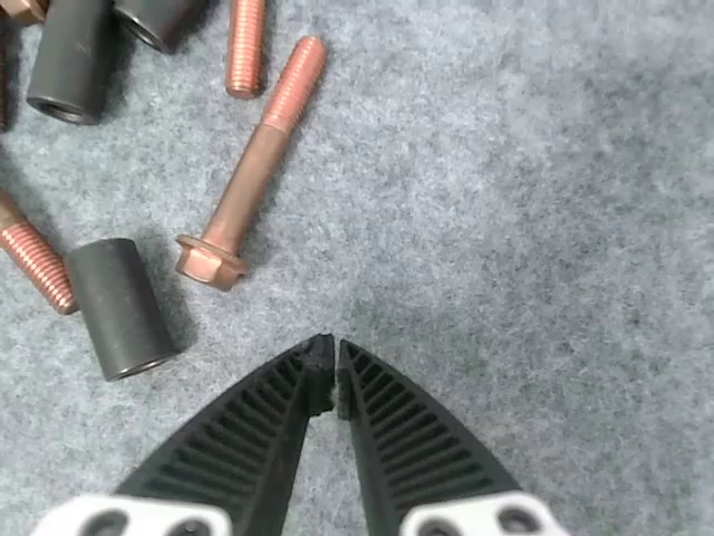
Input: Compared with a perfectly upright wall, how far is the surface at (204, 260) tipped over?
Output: 84 degrees
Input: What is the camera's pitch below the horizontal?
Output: 83 degrees
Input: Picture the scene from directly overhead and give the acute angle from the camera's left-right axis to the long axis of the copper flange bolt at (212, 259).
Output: 72 degrees
